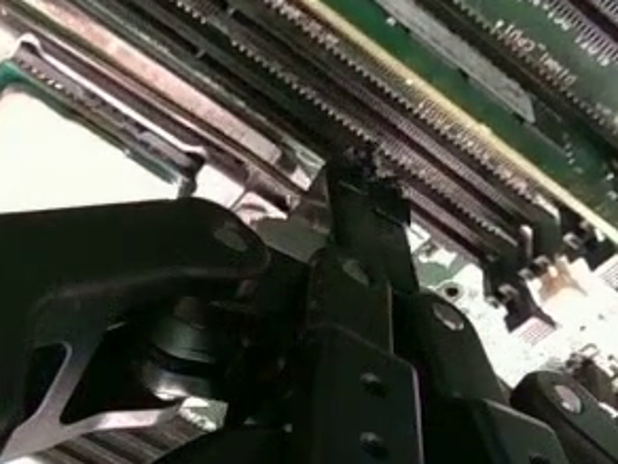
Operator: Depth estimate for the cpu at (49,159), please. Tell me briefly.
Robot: Close to 162 millimetres.
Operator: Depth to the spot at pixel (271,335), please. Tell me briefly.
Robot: Around 112 millimetres.
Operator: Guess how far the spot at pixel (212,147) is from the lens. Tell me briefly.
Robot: About 163 millimetres from the camera.
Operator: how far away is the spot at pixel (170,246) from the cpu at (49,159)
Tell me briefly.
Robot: The distance is about 69 millimetres.
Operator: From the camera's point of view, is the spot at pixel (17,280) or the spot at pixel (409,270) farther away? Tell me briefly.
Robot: the spot at pixel (409,270)
